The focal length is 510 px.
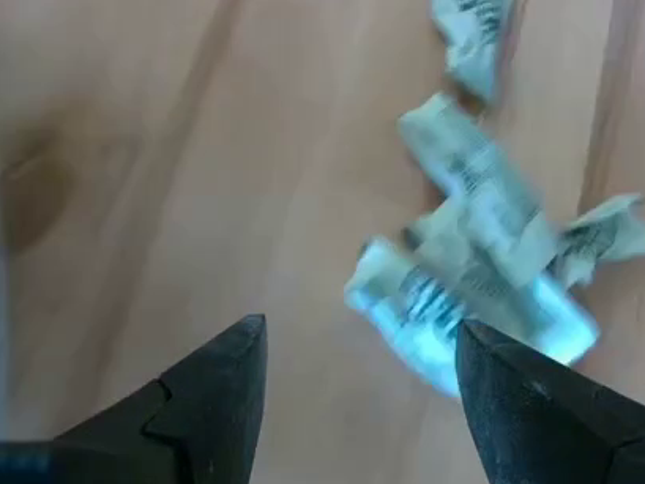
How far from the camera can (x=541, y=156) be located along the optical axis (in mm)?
173

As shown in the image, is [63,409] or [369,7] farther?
[369,7]

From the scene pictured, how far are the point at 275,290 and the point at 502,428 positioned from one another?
0.068m

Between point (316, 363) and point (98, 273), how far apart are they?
59 mm

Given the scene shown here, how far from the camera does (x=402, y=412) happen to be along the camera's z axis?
141mm

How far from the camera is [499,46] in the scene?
0.568 ft

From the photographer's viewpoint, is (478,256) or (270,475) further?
(478,256)

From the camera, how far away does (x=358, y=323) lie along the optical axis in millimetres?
141

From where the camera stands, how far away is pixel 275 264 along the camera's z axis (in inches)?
5.40

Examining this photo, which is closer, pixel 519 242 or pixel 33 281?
pixel 33 281

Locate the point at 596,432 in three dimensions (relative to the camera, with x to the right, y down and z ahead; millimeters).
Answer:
(34, 24, 62)

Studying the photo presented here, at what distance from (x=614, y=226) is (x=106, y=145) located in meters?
0.156

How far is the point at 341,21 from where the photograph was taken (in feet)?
0.517

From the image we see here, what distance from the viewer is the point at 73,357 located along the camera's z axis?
0.386 feet

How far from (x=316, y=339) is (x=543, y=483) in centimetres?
7.2

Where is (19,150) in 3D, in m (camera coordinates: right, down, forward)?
(-0.073, -0.022, 0.122)

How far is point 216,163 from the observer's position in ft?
0.450

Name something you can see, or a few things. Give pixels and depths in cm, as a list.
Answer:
- loose packets (477, 268): 14.7 cm
